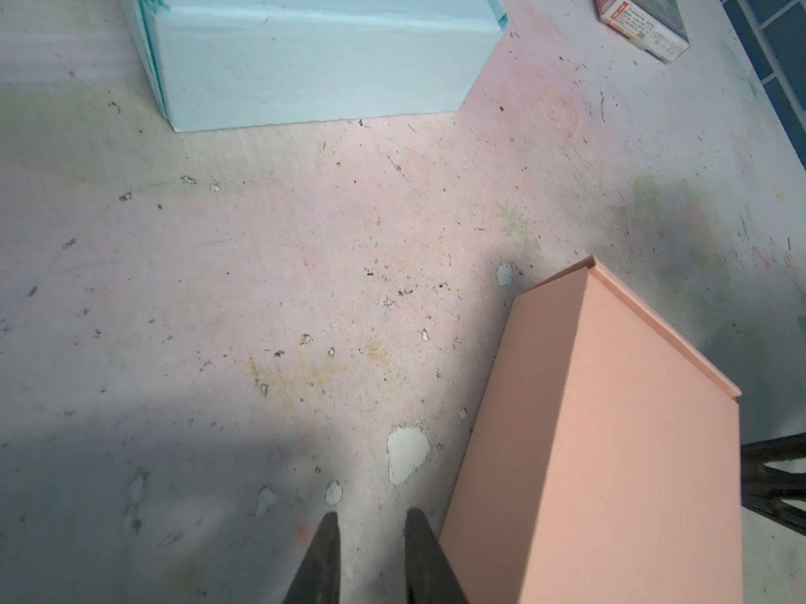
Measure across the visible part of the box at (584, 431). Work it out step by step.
Actual size ≈ 12.3 cm
Endpoints: (473, 431), (738, 431)
Apparent size = 738 - 473 = 265 px
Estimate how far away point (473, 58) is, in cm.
16.4
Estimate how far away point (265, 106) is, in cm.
13.7
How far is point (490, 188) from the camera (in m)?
0.190
